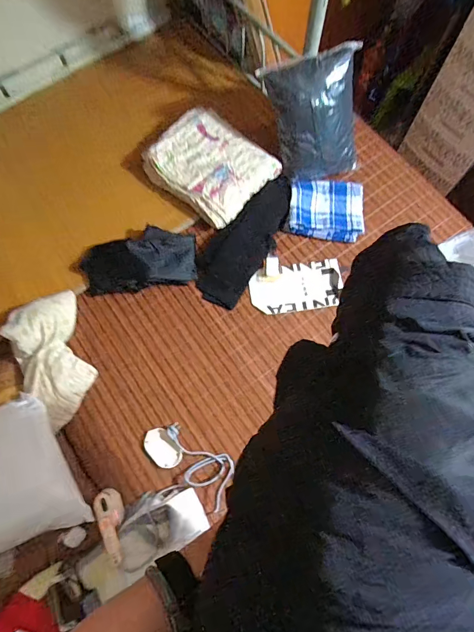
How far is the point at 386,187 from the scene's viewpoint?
137.1 centimetres

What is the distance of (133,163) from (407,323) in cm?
137.0

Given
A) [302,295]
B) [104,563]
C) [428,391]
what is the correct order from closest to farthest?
[428,391] < [104,563] < [302,295]

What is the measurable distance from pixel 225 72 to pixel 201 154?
18.97 inches

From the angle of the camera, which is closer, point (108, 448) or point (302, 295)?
point (108, 448)

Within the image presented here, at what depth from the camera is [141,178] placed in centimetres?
140.1

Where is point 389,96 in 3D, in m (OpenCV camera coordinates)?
(0.709, -1.020, 1.726)

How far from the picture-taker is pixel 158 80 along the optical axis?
1575mm

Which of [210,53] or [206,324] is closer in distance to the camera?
[206,324]

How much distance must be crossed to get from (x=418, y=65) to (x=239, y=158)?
90.1 cm

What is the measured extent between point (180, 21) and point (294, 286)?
120.0cm

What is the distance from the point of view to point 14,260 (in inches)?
51.32

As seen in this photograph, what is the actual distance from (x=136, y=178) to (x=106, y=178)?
0.394 feet

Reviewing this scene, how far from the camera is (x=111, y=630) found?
0.328m

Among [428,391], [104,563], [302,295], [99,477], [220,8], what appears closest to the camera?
[428,391]

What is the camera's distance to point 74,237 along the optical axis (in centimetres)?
133.6

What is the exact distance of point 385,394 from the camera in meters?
0.240

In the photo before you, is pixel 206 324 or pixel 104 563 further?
pixel 206 324

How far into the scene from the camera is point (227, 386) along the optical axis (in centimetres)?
119.3

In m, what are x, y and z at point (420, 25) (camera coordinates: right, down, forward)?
(0.714, -1.133, 1.452)

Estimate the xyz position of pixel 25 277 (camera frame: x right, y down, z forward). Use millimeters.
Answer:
(-733, -134, 1289)

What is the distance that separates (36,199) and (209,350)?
854mm

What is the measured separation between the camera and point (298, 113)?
1.214 metres
